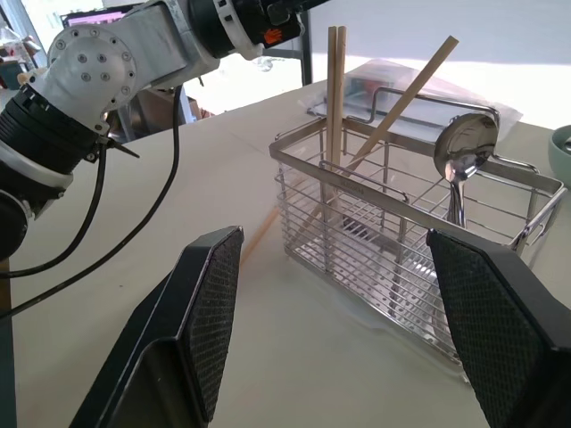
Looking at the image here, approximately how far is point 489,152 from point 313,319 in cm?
20.2

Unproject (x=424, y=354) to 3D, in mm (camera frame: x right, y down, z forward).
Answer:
(118, 116, 288)

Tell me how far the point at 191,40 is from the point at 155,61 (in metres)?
0.030

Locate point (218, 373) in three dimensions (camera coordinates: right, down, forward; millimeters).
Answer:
(-14, 34, 75)

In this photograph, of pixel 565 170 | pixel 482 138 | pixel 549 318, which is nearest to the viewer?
pixel 549 318

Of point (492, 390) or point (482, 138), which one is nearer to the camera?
point (492, 390)

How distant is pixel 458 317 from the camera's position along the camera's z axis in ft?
0.272

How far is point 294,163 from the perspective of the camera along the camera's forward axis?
290 millimetres

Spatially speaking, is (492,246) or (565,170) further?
(565,170)

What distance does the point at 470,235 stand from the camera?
0.282ft

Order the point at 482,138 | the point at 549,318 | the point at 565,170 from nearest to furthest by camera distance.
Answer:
the point at 549,318 → the point at 482,138 → the point at 565,170

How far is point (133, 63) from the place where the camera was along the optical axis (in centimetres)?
24.7

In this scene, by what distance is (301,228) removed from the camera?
388 mm

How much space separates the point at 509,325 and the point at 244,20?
23.7cm

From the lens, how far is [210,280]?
2.84 inches

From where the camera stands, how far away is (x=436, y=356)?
0.283m

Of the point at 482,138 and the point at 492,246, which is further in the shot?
the point at 482,138

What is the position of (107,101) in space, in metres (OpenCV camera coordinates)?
(-0.123, -0.080, 0.247)

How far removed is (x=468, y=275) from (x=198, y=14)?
9.48 inches

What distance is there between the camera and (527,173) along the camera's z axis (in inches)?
9.55

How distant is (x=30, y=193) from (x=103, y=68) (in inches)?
4.02

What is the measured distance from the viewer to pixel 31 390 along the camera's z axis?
0.298 meters

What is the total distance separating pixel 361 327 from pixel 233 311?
0.830 ft
